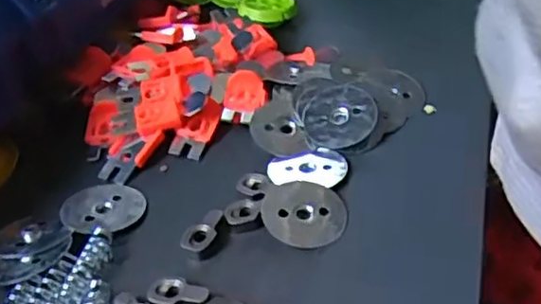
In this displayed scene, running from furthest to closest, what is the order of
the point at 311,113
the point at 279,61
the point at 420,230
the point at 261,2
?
the point at 261,2 → the point at 279,61 → the point at 311,113 → the point at 420,230

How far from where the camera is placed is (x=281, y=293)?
12.75 inches

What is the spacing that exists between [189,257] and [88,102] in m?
0.163

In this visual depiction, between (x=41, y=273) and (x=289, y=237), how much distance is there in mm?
128

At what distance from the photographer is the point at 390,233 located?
35.6 cm

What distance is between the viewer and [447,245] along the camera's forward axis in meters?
0.349

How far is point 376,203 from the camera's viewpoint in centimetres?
37.2

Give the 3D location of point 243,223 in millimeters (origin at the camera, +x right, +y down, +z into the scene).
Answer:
(-15, 39, 359)

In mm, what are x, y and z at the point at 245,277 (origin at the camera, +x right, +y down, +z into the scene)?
(-12, 64, 333)

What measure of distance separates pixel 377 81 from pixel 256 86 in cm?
8.3

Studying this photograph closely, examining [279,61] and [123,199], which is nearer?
[123,199]

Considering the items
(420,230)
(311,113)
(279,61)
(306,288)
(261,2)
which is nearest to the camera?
(306,288)

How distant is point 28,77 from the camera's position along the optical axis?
1.481 ft

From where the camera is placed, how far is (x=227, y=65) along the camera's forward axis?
47.8 centimetres

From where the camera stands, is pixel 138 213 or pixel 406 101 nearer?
pixel 138 213

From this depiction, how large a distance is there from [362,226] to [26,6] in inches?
9.82

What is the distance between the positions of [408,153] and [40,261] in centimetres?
21.8

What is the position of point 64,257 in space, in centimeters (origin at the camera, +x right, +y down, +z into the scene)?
(-10.6, 5.4, 34.5)

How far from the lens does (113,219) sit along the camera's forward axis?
37.1 cm

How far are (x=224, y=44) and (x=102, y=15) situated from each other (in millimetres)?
95

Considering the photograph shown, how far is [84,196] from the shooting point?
396 mm

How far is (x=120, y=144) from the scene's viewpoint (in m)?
0.425

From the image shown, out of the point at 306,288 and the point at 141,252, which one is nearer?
the point at 306,288
